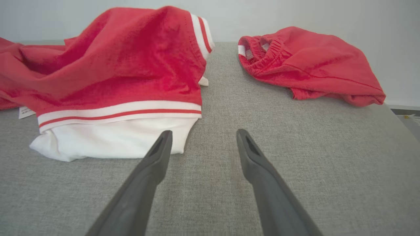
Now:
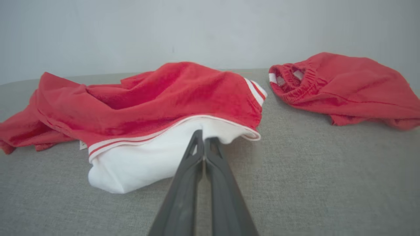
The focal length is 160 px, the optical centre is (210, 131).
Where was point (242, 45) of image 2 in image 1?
[217, 16]
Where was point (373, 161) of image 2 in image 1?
[326, 133]
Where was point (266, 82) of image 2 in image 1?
[235, 54]
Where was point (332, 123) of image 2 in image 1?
[293, 97]
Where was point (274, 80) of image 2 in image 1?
[243, 53]
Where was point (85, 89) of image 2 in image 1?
[17, 48]
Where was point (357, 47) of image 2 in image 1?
[330, 29]
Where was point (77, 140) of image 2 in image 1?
[17, 107]
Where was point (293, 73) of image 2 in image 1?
[262, 46]
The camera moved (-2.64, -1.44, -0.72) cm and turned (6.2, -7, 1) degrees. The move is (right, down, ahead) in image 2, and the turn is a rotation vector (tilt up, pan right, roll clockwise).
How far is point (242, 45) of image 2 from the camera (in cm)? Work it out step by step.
Same point in image 1: (217, 16)
Lens distortion: small
With the camera's turn undone = (217, 16) rotated by (-6.2, 7, -1) degrees = (234, 39)
Shift in x = 234 - 242 = -8 px, too small to triangulate
Depth: about 46.8 cm
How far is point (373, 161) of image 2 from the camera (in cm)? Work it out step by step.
Same point in image 1: (326, 133)
Lens distortion: too large to triangulate
Depth: about 17.0 cm
